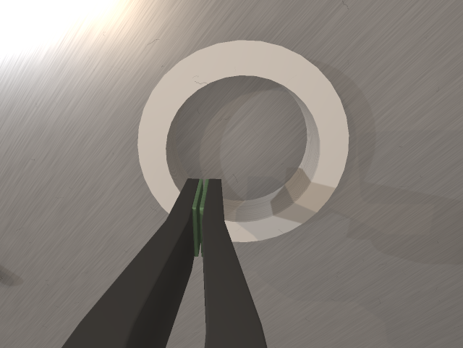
Input: Fingertips to the roll of tape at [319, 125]: how far (m)?
Output: 0.064 metres
Input: how far left-right is the spot at [121, 196] relative to the hand
[m]
Output: 0.058 metres to the left
Input: I need the approach-axis distance from the fingertips to the spot at [121, 196]. [m]
Output: 0.048 metres
Input: Where does the spot at [95, 178] sit laterally compared with the fingertips (m)?
Output: 0.073 metres to the left
Input: In this image, is the spot at [74, 197] less than 0.2 metres from the tips of the fingers?
Output: yes
Input: How far ahead of the fingertips, in the direction they point, is the spot at [95, 178] (m)?
Output: 0.048 metres
